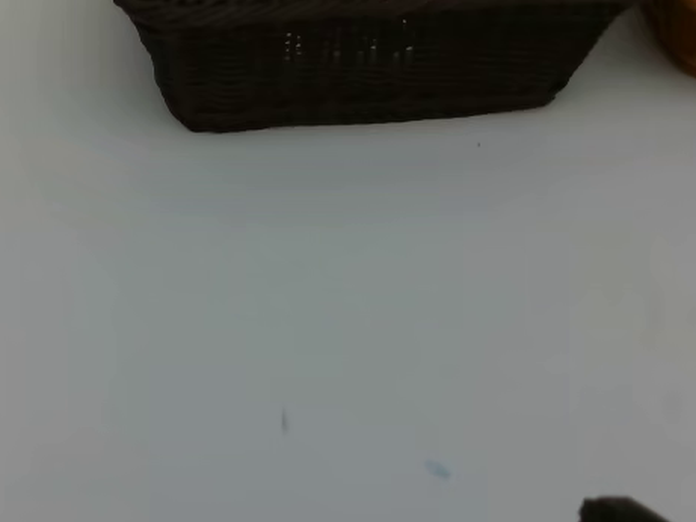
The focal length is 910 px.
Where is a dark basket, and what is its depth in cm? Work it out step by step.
Position in the image: (367, 56)
Edge pixels: (139, 37), (600, 37)
Size in the image = 600 - 139 = 461 px
Real size ~ 25.0 cm
Depth = focal length * real size / size in the image = 910 * 25.0 / 461 = 49.3 cm
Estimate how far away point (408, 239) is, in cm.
50.3
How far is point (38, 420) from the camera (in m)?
0.42
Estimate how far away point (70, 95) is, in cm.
55.1
